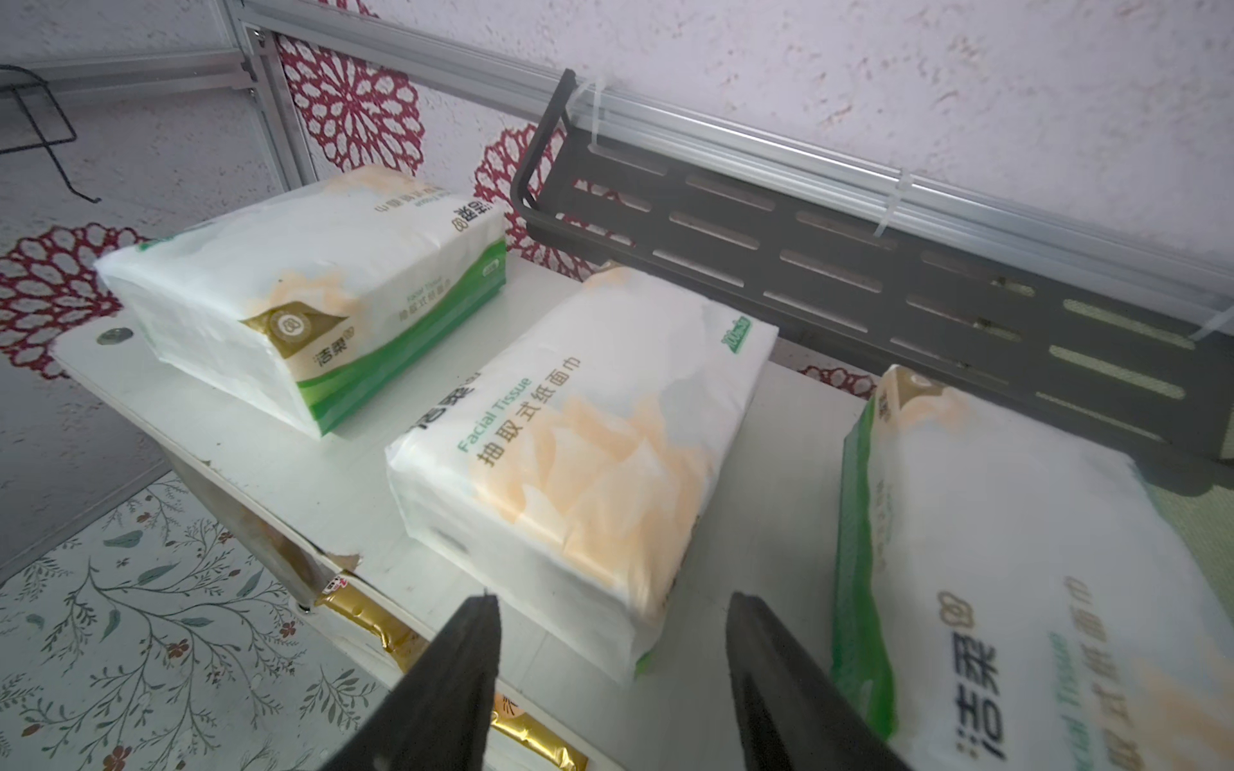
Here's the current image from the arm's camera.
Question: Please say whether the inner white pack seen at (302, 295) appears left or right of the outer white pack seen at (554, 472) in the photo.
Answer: left

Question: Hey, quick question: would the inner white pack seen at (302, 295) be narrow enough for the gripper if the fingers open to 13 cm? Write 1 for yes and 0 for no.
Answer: 1

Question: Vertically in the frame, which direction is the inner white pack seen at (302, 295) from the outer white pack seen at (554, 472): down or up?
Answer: up

